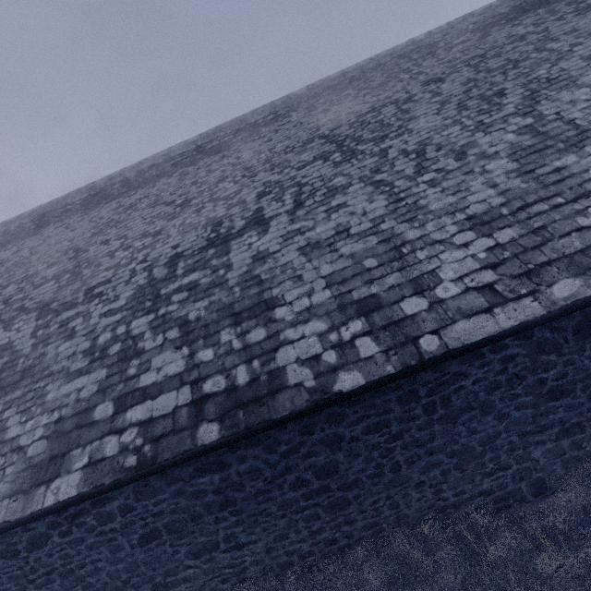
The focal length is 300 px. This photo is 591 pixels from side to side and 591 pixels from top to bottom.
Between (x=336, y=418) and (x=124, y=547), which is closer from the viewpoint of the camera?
(x=336, y=418)

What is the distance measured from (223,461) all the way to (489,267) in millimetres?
4714

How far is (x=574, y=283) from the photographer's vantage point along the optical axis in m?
3.81

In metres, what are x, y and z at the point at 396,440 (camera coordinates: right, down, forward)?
(1.44, 2.05, 4.20)

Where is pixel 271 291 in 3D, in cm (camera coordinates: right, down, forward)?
(-42, -7, 508)

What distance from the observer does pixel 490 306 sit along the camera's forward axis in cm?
395

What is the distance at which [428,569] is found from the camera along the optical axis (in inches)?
151

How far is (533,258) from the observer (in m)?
4.16

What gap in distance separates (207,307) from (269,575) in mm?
4287

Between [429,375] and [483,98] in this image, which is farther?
[483,98]

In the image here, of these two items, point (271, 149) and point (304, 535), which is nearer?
point (304, 535)

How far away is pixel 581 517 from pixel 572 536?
393 millimetres

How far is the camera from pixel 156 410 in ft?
14.5

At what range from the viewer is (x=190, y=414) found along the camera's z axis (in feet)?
13.9

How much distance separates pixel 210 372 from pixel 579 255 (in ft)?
17.9

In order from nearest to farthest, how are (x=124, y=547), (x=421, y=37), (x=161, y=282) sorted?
(x=124, y=547) → (x=161, y=282) → (x=421, y=37)

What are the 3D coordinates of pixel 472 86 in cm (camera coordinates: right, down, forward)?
(409, -484, 683)

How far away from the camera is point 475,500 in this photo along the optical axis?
14.4ft

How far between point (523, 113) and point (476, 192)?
2.43 metres

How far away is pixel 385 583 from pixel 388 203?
18.5 feet

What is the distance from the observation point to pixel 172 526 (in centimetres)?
438

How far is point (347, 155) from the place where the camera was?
22.0ft

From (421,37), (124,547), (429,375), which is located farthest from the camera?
(421,37)
